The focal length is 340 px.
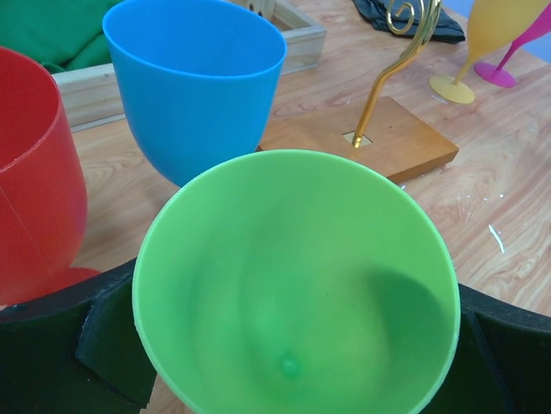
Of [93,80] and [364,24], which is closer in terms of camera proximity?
[93,80]

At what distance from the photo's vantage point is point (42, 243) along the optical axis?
0.121 meters

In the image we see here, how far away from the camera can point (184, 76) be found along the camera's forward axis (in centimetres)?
13.4

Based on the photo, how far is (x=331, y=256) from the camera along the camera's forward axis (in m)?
0.125

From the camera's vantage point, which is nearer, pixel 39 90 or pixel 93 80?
pixel 39 90

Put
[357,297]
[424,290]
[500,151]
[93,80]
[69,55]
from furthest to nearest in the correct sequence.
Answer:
1. [500,151]
2. [69,55]
3. [93,80]
4. [357,297]
5. [424,290]

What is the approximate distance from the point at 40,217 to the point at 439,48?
27.59 inches

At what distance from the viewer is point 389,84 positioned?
0.499 meters

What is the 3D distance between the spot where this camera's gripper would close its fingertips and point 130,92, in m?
0.098

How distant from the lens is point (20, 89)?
0.432 feet

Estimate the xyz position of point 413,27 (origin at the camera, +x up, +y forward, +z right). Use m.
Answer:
(0.333, 0.606, 0.242)

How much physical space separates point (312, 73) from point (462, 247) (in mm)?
305

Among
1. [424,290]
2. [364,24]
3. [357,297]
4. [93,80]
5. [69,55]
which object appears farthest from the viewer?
[364,24]

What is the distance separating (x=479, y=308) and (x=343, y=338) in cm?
5.2

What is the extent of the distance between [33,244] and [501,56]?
0.815 meters

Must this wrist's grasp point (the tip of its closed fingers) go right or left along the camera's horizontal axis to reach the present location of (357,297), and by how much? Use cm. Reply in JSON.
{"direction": "right", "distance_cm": 2.8}

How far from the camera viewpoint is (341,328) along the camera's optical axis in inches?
4.85

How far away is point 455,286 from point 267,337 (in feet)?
0.239

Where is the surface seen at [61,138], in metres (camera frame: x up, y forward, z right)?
(0.024, 0.112, -0.074)

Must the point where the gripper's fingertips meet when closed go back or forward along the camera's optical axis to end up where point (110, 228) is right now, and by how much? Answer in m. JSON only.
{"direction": "forward", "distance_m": 0.121}

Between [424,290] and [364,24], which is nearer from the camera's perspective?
[424,290]

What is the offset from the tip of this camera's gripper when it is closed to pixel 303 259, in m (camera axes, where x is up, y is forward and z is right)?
(0.000, -0.019, 0.009)

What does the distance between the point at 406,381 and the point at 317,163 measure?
67 mm

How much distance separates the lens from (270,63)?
17.7 centimetres

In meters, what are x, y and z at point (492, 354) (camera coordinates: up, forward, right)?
(-0.031, 0.070, 0.045)

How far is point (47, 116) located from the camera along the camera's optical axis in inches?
5.29

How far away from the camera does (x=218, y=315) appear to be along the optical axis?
0.123 meters
